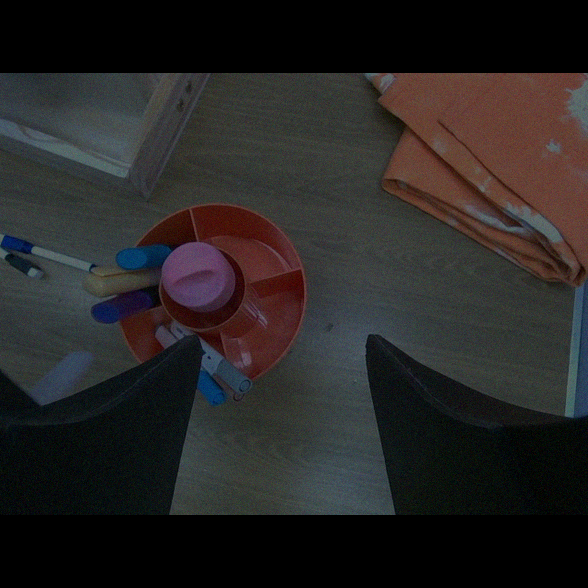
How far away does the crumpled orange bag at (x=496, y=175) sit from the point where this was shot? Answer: Somewhere near 36.2 cm.
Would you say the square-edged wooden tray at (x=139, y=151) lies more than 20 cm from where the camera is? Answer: Yep.
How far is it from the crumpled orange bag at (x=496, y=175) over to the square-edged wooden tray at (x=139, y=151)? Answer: Roughly 35.7 cm.
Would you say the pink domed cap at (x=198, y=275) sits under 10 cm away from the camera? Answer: Nope.
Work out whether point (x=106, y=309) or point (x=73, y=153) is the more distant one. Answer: That's point (x=73, y=153).
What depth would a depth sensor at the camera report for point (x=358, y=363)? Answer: 36.5 cm, roughly.
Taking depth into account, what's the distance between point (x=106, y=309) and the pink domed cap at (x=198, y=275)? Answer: It's about 8.4 cm.
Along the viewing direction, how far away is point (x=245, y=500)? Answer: 34.2 cm, roughly.
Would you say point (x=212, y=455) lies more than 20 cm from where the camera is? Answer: Yep.
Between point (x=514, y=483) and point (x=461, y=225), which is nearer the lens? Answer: Closer: point (x=514, y=483)
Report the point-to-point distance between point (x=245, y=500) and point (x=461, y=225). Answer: About 35.4 cm apart.
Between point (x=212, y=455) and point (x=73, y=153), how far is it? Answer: It comes to 32.5 cm.
